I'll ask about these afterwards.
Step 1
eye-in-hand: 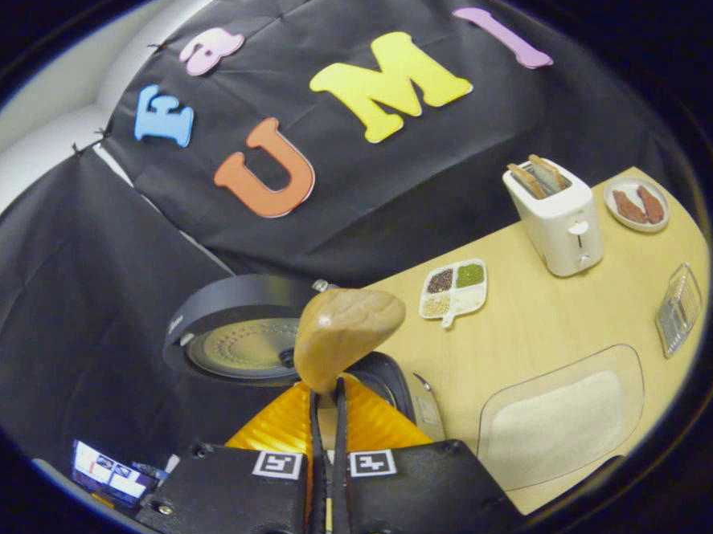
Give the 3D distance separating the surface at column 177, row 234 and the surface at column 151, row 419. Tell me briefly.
The distance is about 93.5 cm.
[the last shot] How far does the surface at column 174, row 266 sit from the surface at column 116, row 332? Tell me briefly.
Somewhere around 54.5 cm.
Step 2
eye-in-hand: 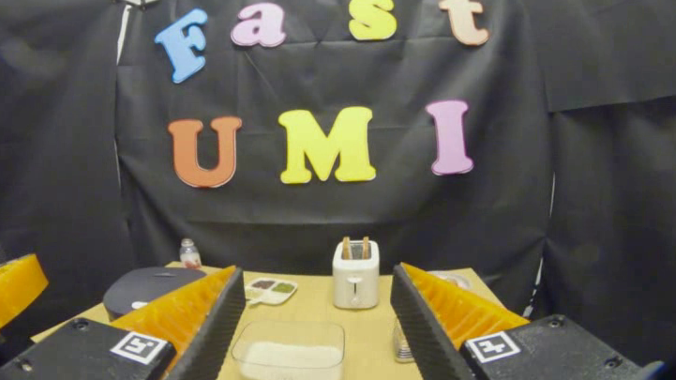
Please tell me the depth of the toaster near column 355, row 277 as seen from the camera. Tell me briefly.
Roughly 76.5 cm from the viewpoint.
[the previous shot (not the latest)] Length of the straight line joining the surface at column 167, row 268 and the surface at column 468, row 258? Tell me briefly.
That's roughly 100.8 cm.
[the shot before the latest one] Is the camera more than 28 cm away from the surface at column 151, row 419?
Yes
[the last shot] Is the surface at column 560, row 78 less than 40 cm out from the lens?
No
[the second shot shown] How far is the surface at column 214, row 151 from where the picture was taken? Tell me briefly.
110.4 cm or so.
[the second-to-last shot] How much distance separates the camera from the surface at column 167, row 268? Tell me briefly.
Looks like 78.6 cm.
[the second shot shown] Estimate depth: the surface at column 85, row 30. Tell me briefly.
About 78.7 cm.
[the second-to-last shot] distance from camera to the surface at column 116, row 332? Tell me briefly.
76.6 cm.
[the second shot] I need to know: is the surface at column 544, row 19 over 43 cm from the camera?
Yes
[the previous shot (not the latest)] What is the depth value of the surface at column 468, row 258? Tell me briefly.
About 62.9 cm.
